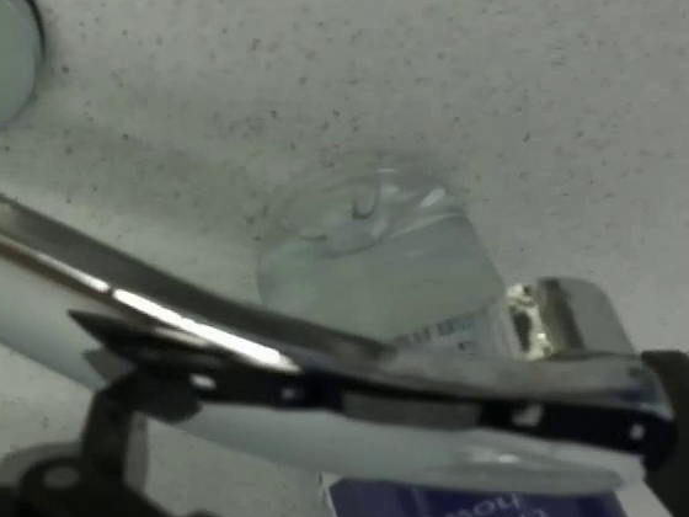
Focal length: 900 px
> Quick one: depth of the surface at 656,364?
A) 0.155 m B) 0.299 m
A)
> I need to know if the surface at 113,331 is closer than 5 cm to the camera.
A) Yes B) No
B)
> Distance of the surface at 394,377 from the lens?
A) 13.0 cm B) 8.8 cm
A)
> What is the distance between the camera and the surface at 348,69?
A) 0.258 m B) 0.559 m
A)
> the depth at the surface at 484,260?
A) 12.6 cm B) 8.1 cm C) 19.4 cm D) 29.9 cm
D)
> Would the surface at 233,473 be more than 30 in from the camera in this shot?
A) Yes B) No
B)
